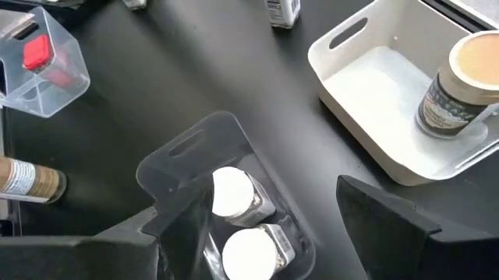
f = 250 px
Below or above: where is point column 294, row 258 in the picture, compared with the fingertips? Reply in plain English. Point column 294, row 258 appears below the fingertips in the picture.
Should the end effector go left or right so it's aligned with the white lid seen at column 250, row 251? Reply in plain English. Relative to the gripper, the white lid seen at column 250, row 251 is on the left.
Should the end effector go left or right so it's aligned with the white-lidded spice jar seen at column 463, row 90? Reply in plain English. Relative to the gripper, the white-lidded spice jar seen at column 463, row 90 is on the right.
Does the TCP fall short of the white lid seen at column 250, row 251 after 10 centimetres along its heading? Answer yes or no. No.
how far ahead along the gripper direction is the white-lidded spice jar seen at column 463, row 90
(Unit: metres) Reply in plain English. Along the tool axis, the white-lidded spice jar seen at column 463, row 90 sits beyond the tool tip by 0.12 metres.
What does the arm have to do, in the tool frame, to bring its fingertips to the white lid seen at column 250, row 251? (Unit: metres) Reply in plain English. The hand-frame displacement from the fingertips to the white lid seen at column 250, row 251 is 0.01 metres to the left, 0.10 metres down and 0.06 metres forward.
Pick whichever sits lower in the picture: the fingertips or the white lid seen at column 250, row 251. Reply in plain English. The white lid seen at column 250, row 251 is lower in the picture.
